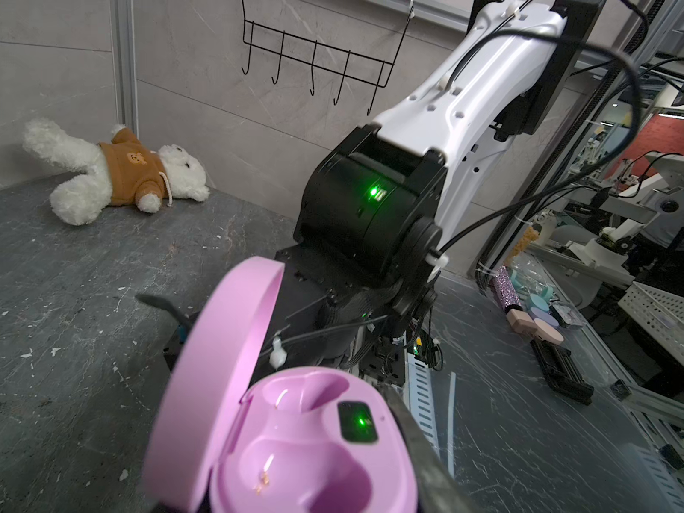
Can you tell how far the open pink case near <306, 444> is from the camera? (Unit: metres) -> From where the picture was taken, the open pink case near <306, 444> is about 0.064 metres away.
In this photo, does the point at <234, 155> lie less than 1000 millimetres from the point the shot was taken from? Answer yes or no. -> yes
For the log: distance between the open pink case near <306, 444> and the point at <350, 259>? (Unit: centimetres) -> As the crow flies, the open pink case near <306, 444> to the point at <350, 259> is 12.4 centimetres.
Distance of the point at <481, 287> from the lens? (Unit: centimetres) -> In camera coordinates, the point at <481, 287> has a depth of 77.0 centimetres.
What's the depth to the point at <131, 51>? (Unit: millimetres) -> Seen from the camera, the point at <131, 51> lies at a depth of 648 millimetres.
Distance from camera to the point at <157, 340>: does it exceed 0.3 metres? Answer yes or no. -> yes
